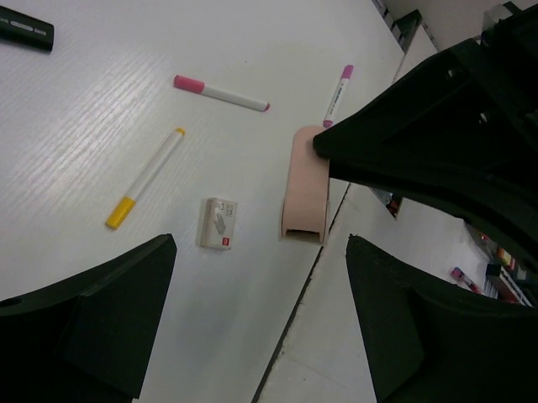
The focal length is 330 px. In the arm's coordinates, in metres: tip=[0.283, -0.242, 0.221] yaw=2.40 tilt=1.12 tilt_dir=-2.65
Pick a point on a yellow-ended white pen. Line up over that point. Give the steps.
Yellow-ended white pen: pixel (123, 207)
Going straight down, the gripper lands at: (142, 247)
Error right in the image ~ -0.020 m
Error up in the image ~ 0.037 m
Image right, in the arm's axes = (cos(yaw), sin(yaw)) = (cos(2.40), sin(2.40)) = (-0.737, 0.675)
Image up, in the arm's axes = (-sin(yaw), cos(yaw)) = (-0.675, -0.737)
Move = error right * image right + error up * image up = -0.020 * (-0.737, 0.675) + 0.037 * (-0.675, -0.737) = (-0.010, -0.041) m
Goal = tip + move = (0.283, -0.242) + (-0.010, -0.041) = (0.273, -0.283) m
Distance to move = sqrt((-0.010)**2 + (-0.041)**2) = 0.042 m
Already lined up (within 0.02 m)? 0.042 >= 0.02, so no
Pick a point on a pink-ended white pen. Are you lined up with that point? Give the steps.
Pink-ended white pen: pixel (183, 83)
Going straight down, the gripper lands at: (142, 247)
Error right in the image ~ 0.032 m
Error up in the image ~ 0.176 m
Image right, in the arm's axes = (cos(yaw), sin(yaw)) = (cos(2.40), sin(2.40)) = (-0.737, 0.675)
Image up, in the arm's axes = (-sin(yaw), cos(yaw)) = (-0.675, -0.737)
Move = error right * image right + error up * image up = 0.032 * (-0.737, 0.675) + 0.176 * (-0.675, -0.737) = (-0.142, -0.108) m
Goal = tip + move = (0.283, -0.242) + (-0.142, -0.108) = (0.141, -0.350) m
Distance to move = sqrt((-0.142)**2 + (-0.108)**2) = 0.178 m
Lined up (within 0.02 m)? 0.178 >= 0.02, so no
